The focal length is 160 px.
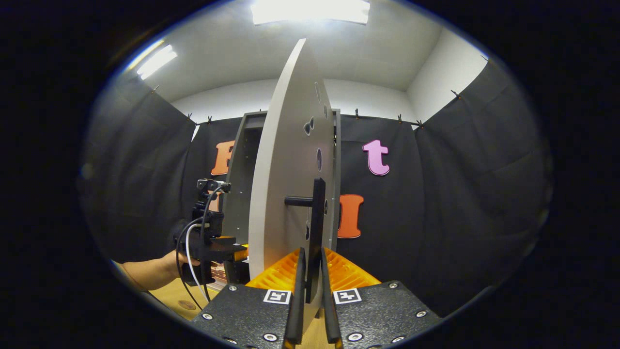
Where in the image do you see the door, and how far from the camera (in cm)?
[286, 179], 12.0 cm

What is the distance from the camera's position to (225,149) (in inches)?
22.81

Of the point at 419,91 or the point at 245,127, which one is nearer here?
the point at 245,127

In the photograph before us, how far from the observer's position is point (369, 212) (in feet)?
1.75

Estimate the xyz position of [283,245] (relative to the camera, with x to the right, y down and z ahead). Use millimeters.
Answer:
(-22, 60, 112)

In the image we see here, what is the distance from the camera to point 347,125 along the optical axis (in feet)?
2.12

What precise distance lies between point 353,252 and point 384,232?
145 millimetres

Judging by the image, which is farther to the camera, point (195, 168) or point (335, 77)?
point (335, 77)

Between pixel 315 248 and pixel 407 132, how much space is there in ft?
2.46

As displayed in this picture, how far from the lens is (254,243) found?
90 millimetres

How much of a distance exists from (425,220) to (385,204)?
214 mm

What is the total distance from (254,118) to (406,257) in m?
0.76

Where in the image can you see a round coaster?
(186,305)

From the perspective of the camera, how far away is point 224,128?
0.62 metres

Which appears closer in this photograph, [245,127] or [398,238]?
[245,127]

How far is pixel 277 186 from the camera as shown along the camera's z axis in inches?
4.24

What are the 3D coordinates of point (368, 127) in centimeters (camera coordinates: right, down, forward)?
(25.8, -26.2, 63.4)

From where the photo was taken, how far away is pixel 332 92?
1437 mm

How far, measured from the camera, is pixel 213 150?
23.59 inches
